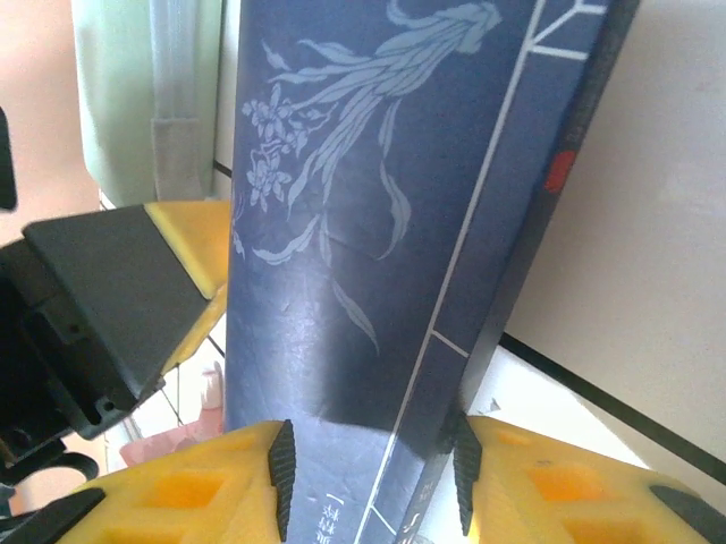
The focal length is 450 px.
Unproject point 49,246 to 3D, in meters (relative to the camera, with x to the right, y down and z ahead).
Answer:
(-0.088, -0.009, 0.125)

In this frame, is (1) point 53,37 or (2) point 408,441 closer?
(2) point 408,441

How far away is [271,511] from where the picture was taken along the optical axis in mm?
76

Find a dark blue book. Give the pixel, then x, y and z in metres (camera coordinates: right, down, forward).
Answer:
(374, 228), at (0.002, -0.009, 0.087)

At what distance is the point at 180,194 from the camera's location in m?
0.203

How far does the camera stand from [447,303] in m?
0.082

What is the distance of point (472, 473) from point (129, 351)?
0.101 meters

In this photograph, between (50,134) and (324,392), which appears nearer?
(324,392)

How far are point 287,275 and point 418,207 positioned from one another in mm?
38

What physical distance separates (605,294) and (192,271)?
0.362ft

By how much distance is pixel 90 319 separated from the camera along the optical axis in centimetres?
12.6

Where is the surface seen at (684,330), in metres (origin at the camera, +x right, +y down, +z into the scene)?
(0.059, 0.010, 0.081)

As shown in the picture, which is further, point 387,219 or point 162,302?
point 162,302

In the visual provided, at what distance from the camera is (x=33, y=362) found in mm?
127

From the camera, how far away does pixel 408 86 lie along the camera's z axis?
0.242 ft

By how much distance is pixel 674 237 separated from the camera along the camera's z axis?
0.080m

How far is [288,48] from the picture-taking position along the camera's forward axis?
0.086 m

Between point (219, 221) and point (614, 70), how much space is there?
0.377 feet
